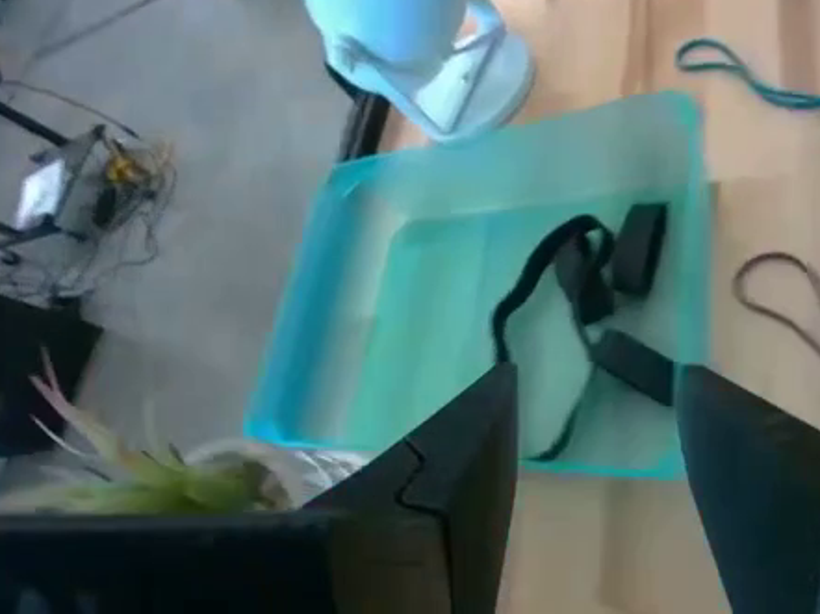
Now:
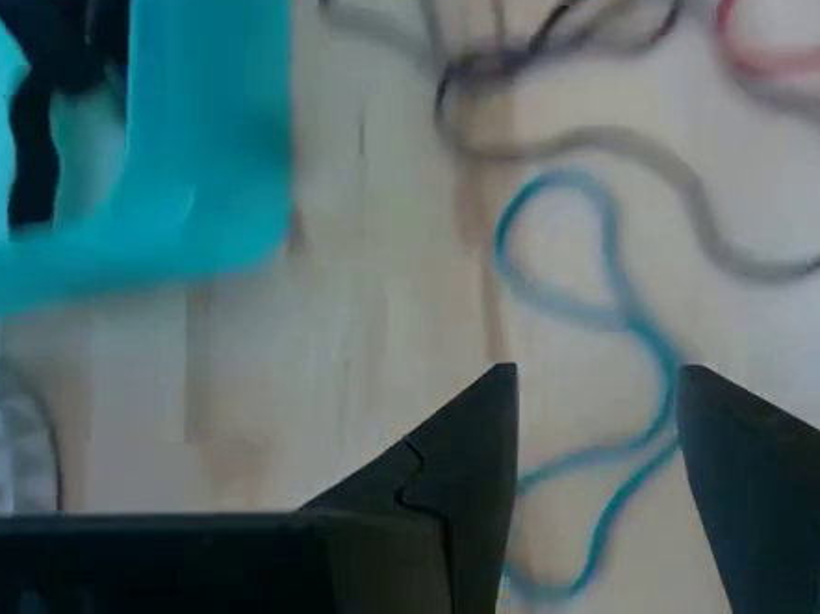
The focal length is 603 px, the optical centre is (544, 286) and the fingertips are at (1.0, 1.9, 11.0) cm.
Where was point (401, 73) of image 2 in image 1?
[807, 363]
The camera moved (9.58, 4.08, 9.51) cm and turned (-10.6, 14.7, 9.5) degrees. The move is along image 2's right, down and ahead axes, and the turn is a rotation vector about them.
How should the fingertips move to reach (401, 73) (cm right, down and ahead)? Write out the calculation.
Match in image 1: (807, 363)
Lens distortion: small
Without the rotation = (807, 363) rotated by (10.6, -14.7, -9.5) degrees = (638, 220)
Parallax in x = 638 - 401 = 237 px
Pixels from centre = 638 - 544 = 94 px
Depth = (focal length * move right - pixels from centre * move ahead) / parallax = (603 * 9.58 - 94 * 9.51) / 237 = (5776.74 - 893.94) / 237 = 4882.8 / 237 = 20.6 cm
Right of the camera = (x - centre x) * depth / focal length = (401 - 544) * 20.6 / 603 = -4.9 cm
Down from the camera = (y - centre y) * depth / focal length = (73 - 286) * 20.6 / 603 = -7.3 cm
Offset = (right, down, depth) - fingertips = (-4.9, -7.3, 20.6) - (1.0, 1.9, 11.0) = (-5.9, -9.2, 9.6) cm
Between the fingers? no
